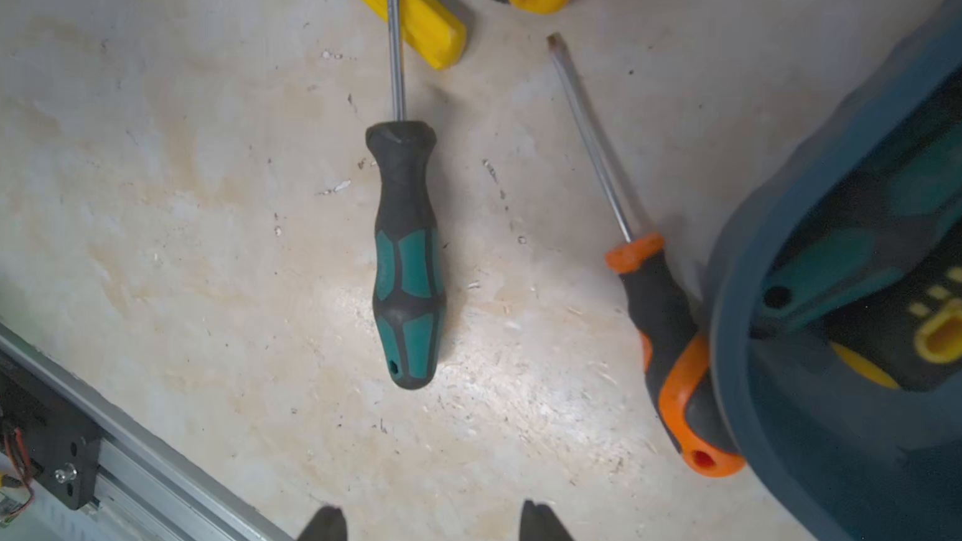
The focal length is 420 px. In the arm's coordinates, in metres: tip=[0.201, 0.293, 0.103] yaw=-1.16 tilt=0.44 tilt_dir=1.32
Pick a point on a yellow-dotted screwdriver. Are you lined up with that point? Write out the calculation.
Yellow-dotted screwdriver: pixel (432, 29)
Where the gripper would land: (512, 358)
Error right in the picture ≈ -0.030 m
Error up in the picture ≈ 0.118 m
Picture right, in the arm's axes = (cos(yaw), sin(yaw)) = (cos(-1.16), sin(-1.16)) = (0.399, -0.917)
Picture up, in the arm's axes = (-sin(yaw), cos(yaw)) = (0.917, 0.399)
Move = error right · picture right + error up · picture up = -0.030 · (0.399, -0.917) + 0.118 · (0.917, 0.399) = (0.096, 0.075) m
Target = tip + move = (0.201, 0.293) + (0.096, 0.075) = (0.297, 0.368) m
Length of the move = √(0.096² + 0.075²) = 0.122 m
Lined up (within 0.02 m)? 0.122 ≥ 0.02, so no
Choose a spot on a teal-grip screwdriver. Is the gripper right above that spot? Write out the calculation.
Teal-grip screwdriver: pixel (407, 291)
Where the gripper would land: (512, 358)
Error right in the picture ≈ -0.035 m
Error up in the picture ≈ 0.030 m
Picture right, in the arm's axes = (cos(yaw), sin(yaw)) = (cos(-1.16), sin(-1.16)) = (0.399, -0.917)
Picture up, in the arm's axes = (-sin(yaw), cos(yaw)) = (0.917, 0.399)
Move = error right · picture right + error up · picture up = -0.035 · (0.399, -0.917) + 0.030 · (0.917, 0.399) = (0.014, 0.044) m
Target = tip + move = (0.201, 0.293) + (0.014, 0.044) = (0.215, 0.337) m
Length of the move = √(0.014² + 0.044²) = 0.046 m
Lined up (within 0.02 m)? 0.046 ≥ 0.02, so no
